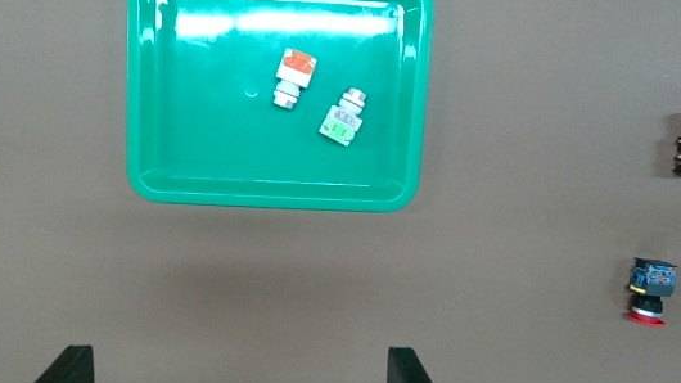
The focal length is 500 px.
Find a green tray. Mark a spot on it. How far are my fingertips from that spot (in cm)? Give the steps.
Where the fingertips would meet: at (242, 358), depth ≈ 16.4 cm
Green tray: at (211, 28), depth ≈ 56.6 cm
Forward = object depth - fingertip depth = 56.6 - 16.4 = 40.2 cm
Right of the fingertips ≈ -6.1 cm
Down from the fingertips ≈ -22.3 cm
Straight-line distance = sqrt(forward^2 + right^2 + down^2) = sqrt(40.2^2 + (-6.1)^2 + (-22.3)^2) = 46.4 cm
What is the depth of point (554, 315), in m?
0.62
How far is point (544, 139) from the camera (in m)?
0.59
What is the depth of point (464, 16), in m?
0.57
